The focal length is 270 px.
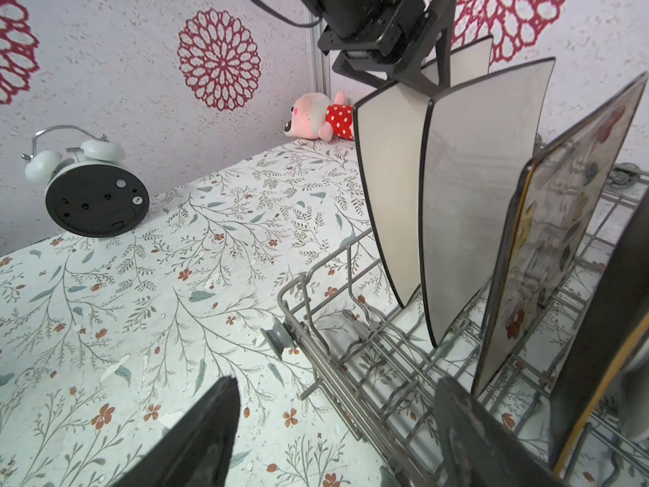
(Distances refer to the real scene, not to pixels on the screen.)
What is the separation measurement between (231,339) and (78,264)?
287mm

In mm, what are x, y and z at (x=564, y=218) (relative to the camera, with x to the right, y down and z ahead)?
(187, -18, 202)

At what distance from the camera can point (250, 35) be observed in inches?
22.64

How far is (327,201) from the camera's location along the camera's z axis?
1.596 ft

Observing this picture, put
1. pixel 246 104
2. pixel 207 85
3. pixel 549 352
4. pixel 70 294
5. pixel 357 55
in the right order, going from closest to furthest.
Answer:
pixel 357 55
pixel 549 352
pixel 70 294
pixel 207 85
pixel 246 104

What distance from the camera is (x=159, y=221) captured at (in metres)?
0.480

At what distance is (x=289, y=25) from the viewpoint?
0.614 metres

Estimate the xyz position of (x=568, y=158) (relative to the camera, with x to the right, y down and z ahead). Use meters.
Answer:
(0.145, -0.048, 0.154)

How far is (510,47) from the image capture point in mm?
383

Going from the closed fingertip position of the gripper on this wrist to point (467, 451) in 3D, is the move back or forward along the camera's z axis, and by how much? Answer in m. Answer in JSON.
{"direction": "back", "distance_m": 0.023}

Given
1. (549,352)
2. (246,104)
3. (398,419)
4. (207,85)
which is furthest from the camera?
(246,104)

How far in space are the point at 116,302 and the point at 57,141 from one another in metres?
0.316

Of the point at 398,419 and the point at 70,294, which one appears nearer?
the point at 398,419

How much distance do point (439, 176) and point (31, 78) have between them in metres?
0.604

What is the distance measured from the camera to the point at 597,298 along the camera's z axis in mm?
155

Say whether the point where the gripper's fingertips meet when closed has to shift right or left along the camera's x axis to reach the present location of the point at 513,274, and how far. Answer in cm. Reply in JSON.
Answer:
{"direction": "right", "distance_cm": 11.4}

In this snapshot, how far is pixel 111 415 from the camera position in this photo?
0.274 meters

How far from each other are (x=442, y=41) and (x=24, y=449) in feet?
1.629

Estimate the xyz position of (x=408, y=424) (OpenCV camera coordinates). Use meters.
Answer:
(0.075, 0.150, 0.243)

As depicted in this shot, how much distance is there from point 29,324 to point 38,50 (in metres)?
0.372

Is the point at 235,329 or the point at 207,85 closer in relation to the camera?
the point at 235,329

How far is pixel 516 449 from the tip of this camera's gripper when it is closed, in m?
0.053

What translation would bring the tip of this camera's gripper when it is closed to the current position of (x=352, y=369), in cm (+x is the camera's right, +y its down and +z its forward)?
(2.6, 7.2, 18.7)

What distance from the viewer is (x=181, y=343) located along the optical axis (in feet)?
1.048

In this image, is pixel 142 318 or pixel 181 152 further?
pixel 181 152

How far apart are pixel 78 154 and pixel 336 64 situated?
0.371m

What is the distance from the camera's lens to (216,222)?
1.537 feet
